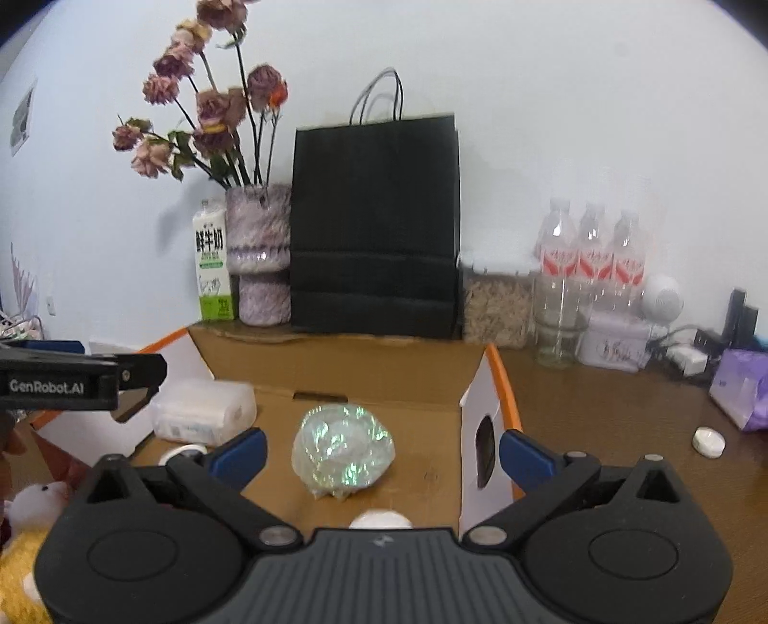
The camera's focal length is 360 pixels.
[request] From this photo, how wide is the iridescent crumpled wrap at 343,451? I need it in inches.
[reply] About 2.6 in, judging by the image.
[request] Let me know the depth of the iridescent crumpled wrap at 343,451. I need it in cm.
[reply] Looks like 21.0 cm.
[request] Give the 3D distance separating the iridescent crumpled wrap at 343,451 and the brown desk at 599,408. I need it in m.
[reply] The distance is about 0.290 m.
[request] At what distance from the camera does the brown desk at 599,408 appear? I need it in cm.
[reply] I'd say 33.8 cm.
